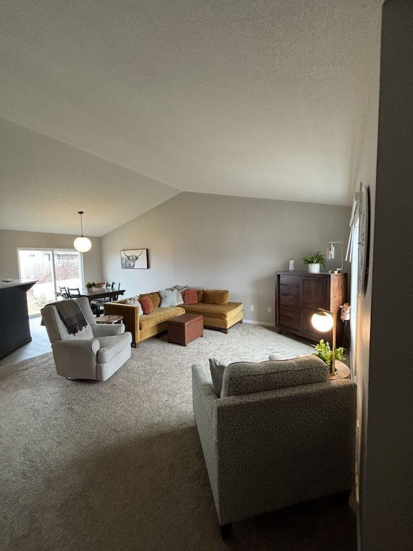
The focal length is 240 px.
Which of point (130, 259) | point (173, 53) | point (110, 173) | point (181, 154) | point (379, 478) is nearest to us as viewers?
point (379, 478)

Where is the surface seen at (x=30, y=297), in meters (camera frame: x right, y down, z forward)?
(-4.71, 0.59, 6.35)

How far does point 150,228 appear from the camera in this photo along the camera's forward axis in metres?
6.75

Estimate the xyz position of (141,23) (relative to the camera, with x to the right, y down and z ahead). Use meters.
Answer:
(-0.31, -1.19, 1.12)

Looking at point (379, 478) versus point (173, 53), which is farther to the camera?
point (173, 53)

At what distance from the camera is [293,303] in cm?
430

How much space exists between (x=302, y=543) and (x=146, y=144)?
355 centimetres

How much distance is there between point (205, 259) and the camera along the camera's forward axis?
5.95 m

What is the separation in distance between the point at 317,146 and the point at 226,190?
2.86m

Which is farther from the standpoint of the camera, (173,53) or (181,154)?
(181,154)

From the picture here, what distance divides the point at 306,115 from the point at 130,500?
276cm

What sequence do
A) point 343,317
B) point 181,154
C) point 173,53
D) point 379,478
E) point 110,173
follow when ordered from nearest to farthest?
point 379,478, point 173,53, point 181,154, point 343,317, point 110,173

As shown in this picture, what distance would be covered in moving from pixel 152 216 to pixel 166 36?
5652 millimetres

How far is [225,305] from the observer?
5309 millimetres

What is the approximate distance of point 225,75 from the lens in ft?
4.54

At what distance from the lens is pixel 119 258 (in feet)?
24.7

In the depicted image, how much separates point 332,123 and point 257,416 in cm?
195

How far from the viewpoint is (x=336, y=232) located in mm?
4492

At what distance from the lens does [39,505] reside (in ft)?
4.81

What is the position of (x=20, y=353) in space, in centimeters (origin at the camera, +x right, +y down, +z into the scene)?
(-303, 126, 387)

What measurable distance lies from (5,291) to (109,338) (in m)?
2.01

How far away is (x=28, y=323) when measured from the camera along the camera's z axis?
4.43 m

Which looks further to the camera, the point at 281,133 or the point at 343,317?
the point at 343,317
